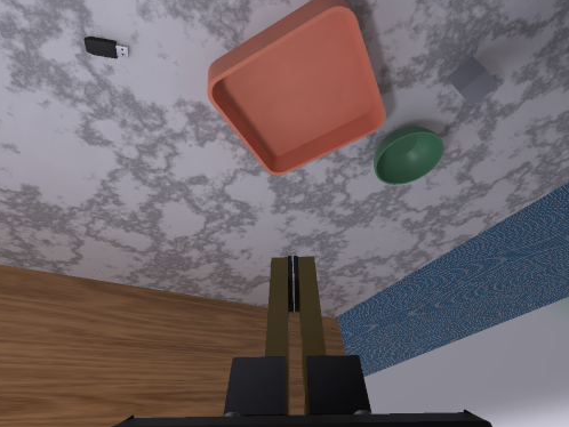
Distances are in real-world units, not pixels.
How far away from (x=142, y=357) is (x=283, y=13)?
0.690 meters

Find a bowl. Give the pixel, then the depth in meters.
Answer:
(407, 154), 0.543 meters

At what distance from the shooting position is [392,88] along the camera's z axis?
1.475 feet

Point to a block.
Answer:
(472, 81)

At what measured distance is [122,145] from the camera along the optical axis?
46.5 centimetres

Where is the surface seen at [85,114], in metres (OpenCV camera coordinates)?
(-0.258, -0.128, 0.422)

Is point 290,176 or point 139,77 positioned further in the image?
point 290,176

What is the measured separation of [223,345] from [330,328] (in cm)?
39.7

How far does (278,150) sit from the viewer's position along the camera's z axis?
50.4cm

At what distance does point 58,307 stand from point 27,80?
0.466 meters

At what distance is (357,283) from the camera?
36.08 inches

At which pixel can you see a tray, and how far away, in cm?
[299,87], 42.7 cm

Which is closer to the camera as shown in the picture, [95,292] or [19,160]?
[19,160]

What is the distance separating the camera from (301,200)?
608mm

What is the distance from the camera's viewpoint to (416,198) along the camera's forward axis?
2.126ft

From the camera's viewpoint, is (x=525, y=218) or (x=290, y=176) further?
(x=525, y=218)

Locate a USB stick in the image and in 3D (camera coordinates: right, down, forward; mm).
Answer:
(105, 47), at (-195, -181, 355)

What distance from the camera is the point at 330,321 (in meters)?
1.081

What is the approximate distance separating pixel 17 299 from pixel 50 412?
0.217m

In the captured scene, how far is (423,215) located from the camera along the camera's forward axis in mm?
697

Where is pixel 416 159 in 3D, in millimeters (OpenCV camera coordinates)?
(219, -90, 539)
